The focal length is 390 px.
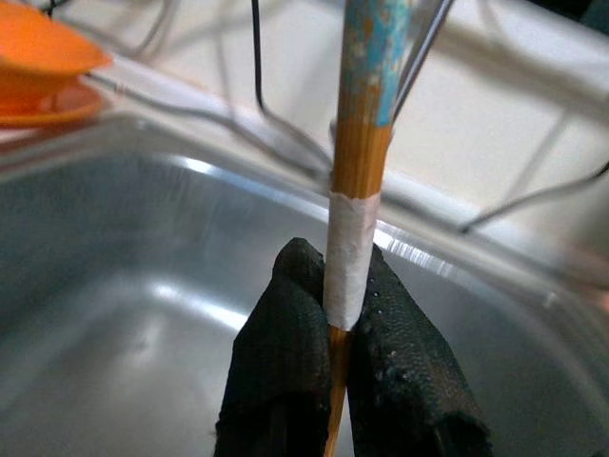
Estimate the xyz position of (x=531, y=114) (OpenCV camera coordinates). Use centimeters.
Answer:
(25.4, -11.9, 41.6)

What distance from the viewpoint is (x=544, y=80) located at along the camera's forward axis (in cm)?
39.8

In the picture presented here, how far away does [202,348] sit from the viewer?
404 millimetres

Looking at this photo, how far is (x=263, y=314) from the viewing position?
6.7cm

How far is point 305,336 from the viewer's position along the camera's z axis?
60 mm

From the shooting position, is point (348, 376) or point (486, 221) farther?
point (486, 221)

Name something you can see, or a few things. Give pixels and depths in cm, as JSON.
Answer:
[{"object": "bamboo stick", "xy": [356, 152], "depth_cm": 5.9}]

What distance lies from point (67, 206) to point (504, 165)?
45.7cm

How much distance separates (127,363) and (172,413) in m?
0.07

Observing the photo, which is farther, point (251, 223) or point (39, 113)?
point (251, 223)

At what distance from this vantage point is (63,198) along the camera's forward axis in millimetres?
305

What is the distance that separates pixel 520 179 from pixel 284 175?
0.28 metres

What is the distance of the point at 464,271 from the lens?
38.9 cm

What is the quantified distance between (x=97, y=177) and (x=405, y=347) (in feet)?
1.10

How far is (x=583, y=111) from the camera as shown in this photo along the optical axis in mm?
407

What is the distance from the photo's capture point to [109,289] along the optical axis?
389 mm

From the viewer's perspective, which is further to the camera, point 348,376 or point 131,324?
point 131,324

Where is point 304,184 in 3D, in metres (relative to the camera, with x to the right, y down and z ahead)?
(0.001, -0.042, 0.419)
